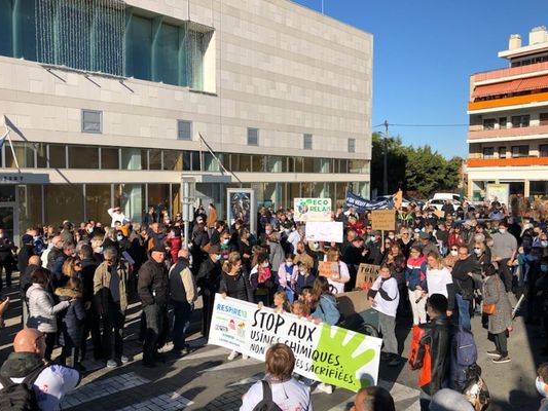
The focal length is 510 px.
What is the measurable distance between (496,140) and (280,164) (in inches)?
1233

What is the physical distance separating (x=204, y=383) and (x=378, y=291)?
326 centimetres

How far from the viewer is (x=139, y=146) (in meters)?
24.6

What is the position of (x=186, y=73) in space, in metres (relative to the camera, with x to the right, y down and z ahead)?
(-4.62, -6.99, 27.10)

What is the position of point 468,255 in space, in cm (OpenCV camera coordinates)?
(381, 98, 1009)

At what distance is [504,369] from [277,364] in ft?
19.4

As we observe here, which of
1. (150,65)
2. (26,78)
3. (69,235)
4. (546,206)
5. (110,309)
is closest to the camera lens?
(110,309)

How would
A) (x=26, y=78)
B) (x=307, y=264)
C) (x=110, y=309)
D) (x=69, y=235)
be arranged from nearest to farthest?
1. (x=110, y=309)
2. (x=307, y=264)
3. (x=69, y=235)
4. (x=26, y=78)

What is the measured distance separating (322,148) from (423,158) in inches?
1161

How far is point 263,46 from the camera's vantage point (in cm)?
3101

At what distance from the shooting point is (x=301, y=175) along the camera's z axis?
34.7 m

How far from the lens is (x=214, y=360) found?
8554mm

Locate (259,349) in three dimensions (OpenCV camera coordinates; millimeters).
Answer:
(-216, 2162, 7682)

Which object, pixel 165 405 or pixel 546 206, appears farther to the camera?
pixel 546 206

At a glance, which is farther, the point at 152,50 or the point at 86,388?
the point at 152,50

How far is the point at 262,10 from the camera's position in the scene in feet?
101

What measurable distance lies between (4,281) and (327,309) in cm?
1140

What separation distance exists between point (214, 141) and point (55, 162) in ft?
30.8

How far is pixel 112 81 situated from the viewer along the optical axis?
2331 cm

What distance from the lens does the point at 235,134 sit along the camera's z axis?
29747 mm

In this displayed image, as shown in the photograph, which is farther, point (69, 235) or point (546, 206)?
point (546, 206)

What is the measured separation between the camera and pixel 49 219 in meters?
21.3

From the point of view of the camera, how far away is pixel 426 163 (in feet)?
204
